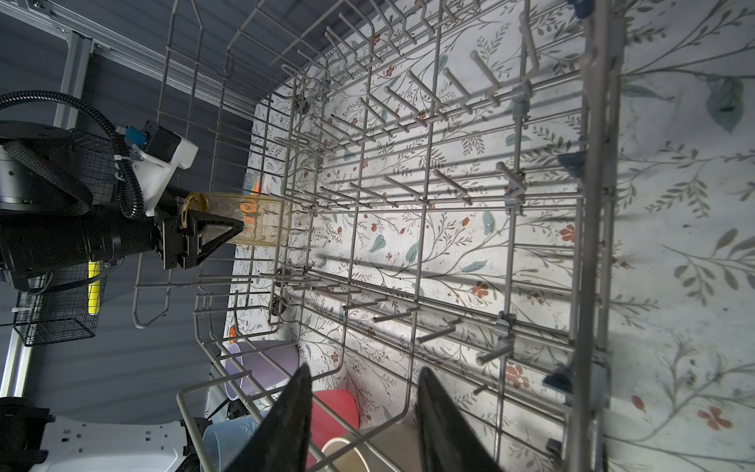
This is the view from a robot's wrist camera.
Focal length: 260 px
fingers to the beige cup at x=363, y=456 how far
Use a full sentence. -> The beige cup at x=363, y=456 sits 17.8 cm from the gripper's fingertips.
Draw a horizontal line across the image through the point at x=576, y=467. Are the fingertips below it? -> No.
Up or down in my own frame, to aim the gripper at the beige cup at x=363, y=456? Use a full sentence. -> In the gripper frame, the vertical direction toward the beige cup at x=363, y=456 is down.
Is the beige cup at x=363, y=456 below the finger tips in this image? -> Yes.
